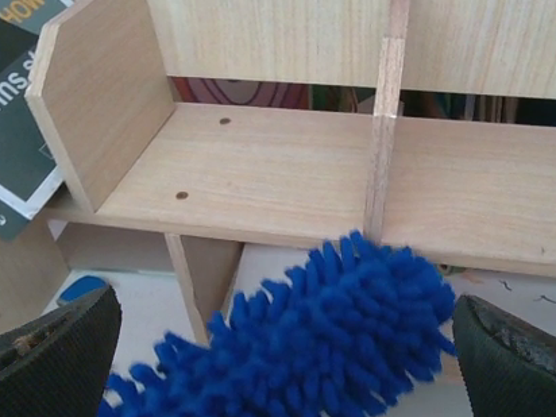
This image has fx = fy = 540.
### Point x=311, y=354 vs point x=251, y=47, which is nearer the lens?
Point x=311, y=354

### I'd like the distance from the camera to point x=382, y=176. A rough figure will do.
11 in

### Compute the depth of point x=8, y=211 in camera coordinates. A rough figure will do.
12 in

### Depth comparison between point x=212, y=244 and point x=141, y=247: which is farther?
Point x=141, y=247

